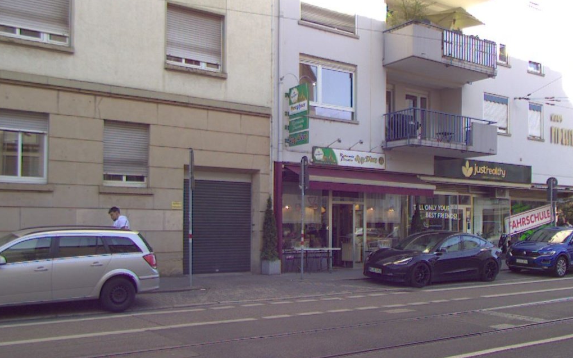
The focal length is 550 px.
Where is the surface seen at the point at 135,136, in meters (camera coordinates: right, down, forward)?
(-3.98, -1.05, 14.75)

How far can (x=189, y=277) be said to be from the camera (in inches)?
547

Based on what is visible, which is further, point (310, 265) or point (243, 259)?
point (310, 265)

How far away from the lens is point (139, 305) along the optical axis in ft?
34.3

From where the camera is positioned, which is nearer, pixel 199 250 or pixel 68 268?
pixel 68 268

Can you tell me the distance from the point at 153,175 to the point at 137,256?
14.9ft

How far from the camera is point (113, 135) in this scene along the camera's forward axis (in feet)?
47.3

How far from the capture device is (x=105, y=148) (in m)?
14.3

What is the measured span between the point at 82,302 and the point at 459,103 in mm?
16203

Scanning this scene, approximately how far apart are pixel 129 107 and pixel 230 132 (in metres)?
2.96

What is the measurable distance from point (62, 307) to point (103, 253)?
120 cm

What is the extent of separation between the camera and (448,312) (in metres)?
8.91

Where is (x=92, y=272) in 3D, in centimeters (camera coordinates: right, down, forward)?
(-352, 164, 1001)

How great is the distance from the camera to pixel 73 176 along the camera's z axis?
1365cm

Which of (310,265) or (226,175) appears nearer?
(226,175)

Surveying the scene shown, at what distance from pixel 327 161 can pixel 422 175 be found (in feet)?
14.5

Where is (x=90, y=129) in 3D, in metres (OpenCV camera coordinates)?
(-4.89, -1.17, 13.96)

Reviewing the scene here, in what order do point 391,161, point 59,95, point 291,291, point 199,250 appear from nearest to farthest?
point 291,291 < point 59,95 < point 199,250 < point 391,161

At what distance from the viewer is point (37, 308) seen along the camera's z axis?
988 centimetres

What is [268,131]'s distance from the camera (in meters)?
16.8

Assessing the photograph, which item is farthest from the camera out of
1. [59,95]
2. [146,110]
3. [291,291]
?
[146,110]

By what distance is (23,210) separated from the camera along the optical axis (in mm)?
12998

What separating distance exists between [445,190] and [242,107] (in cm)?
1030
